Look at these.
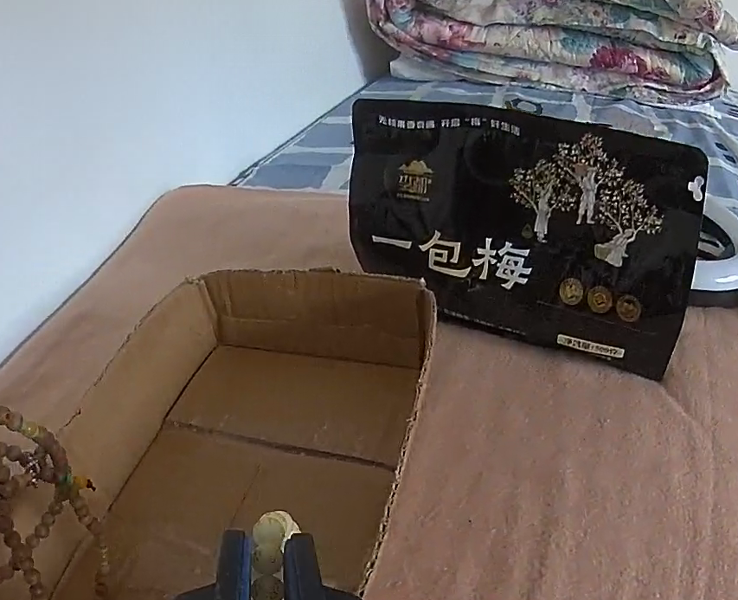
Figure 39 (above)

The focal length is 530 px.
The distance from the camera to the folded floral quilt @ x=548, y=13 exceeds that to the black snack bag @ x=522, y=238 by 54.5 cm.
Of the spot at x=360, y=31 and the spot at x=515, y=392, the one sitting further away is the spot at x=360, y=31.
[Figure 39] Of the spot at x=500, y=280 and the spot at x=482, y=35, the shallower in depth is the spot at x=500, y=280.
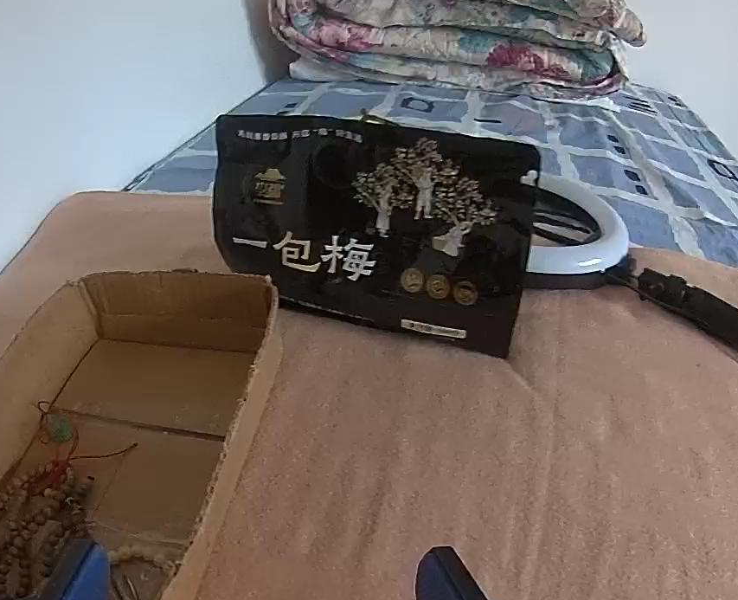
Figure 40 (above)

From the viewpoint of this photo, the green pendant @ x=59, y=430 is 30.8 cm away.
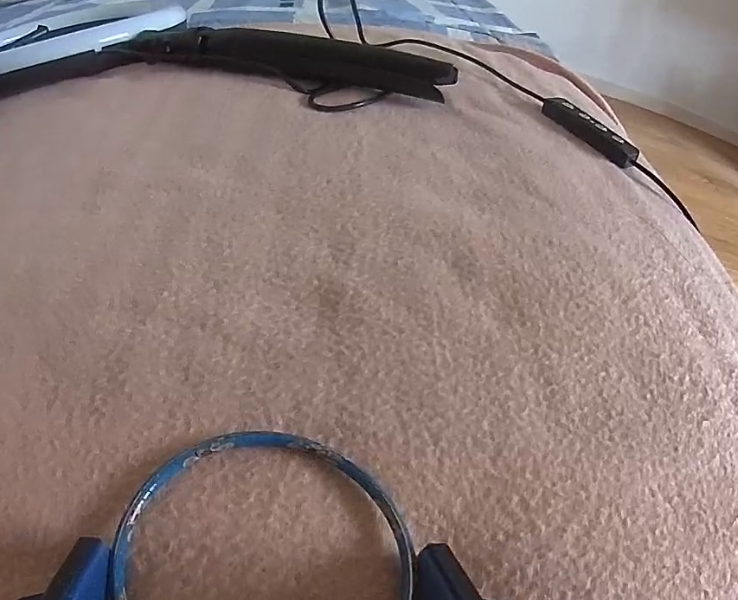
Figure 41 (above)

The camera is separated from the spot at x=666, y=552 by 12.1 cm.
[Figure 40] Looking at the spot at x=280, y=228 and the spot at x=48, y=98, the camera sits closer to the spot at x=280, y=228.
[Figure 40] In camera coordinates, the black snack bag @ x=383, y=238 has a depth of 37.2 cm.
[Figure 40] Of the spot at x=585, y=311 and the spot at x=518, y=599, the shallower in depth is the spot at x=518, y=599.
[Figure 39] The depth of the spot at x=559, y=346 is 34.1 cm.
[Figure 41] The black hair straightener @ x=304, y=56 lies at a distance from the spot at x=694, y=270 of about 25.2 cm.
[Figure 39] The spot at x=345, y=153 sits 72.4 cm from the camera.
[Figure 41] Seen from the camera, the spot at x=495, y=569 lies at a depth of 11.3 cm.
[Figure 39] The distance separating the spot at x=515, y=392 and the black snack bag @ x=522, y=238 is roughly 9.6 cm.
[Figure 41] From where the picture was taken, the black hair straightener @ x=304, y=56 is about 31.5 cm away.
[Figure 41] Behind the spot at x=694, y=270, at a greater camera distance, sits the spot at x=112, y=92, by 8.2 cm.
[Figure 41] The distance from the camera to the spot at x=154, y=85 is 31.6 cm.
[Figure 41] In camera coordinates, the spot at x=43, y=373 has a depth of 13.7 cm.
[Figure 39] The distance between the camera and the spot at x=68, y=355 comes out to 39.0 cm.
